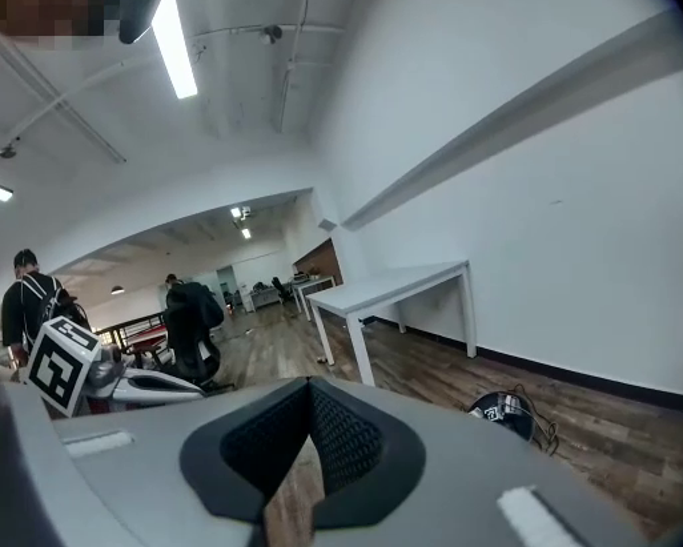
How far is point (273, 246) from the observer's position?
5287 mm

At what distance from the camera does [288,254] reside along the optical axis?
5.407m

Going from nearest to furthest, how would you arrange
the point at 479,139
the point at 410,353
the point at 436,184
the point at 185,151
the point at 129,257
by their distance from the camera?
the point at 479,139 < the point at 436,184 < the point at 410,353 < the point at 185,151 < the point at 129,257

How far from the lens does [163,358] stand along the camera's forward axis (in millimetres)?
1440

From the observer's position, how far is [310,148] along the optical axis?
280.5 centimetres

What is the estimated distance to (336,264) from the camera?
3823 mm

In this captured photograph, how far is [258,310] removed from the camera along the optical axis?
17.021ft

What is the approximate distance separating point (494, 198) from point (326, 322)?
3.131 m

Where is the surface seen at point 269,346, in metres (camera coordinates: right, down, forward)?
(-1.139, 1.185, 2.963)

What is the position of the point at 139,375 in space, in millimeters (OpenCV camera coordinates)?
(-244, 127, 154)

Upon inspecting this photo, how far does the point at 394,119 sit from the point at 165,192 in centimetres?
290.3

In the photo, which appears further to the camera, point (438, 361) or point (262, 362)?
point (262, 362)

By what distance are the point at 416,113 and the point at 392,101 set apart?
273 millimetres

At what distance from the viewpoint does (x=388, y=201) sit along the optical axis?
197.2 cm

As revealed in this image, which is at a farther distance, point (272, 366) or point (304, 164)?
point (304, 164)

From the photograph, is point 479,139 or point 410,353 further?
point 410,353

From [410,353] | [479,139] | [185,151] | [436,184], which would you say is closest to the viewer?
[479,139]

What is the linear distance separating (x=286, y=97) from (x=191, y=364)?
3.124 m

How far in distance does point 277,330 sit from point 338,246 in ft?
7.094

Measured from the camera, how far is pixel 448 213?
4.597ft

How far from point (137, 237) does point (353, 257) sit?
322.6 centimetres

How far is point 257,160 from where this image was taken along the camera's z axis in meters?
2.511

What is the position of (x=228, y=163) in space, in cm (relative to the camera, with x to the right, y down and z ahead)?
(-155.4, -159.3, 236.0)
